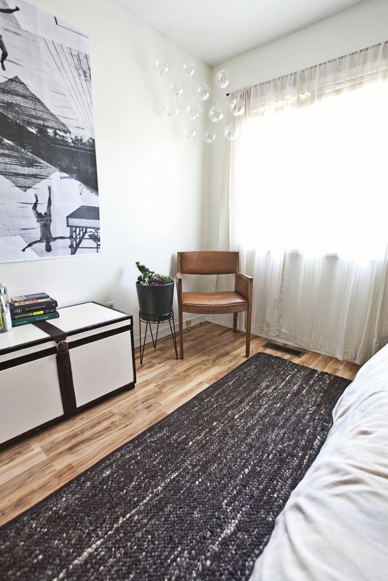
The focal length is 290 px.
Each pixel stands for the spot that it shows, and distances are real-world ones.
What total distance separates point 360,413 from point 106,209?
6.88 ft

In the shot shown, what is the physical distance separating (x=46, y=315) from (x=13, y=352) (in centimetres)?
43

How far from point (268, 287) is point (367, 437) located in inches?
83.2

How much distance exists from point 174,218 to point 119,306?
1.04 metres

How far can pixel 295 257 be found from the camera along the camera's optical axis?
262 centimetres

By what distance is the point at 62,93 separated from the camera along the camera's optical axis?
1888 millimetres

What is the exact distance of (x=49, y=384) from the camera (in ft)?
5.20

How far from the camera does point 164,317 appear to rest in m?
2.40

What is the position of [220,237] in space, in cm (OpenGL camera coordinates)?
(29, 58, -311)

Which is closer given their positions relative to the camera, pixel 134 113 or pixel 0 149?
pixel 0 149

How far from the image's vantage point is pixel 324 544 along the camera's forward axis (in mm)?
503

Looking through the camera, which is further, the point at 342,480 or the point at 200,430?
the point at 200,430

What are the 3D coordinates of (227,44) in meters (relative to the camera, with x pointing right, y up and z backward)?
(0.29, 2.18, -2.54)

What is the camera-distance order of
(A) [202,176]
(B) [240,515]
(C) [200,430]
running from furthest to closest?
(A) [202,176], (C) [200,430], (B) [240,515]

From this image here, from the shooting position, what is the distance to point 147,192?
254 centimetres

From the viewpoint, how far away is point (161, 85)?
2469 mm

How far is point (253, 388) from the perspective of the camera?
2045 mm

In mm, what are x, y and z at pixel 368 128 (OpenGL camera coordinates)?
(1273, 1180, -2088)

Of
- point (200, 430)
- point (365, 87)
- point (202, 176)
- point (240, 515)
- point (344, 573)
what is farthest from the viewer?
point (202, 176)

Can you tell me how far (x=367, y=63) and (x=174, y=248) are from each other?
6.77ft

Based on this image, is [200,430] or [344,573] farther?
[200,430]

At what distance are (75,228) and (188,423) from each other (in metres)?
1.54

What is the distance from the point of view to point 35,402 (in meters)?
1.54
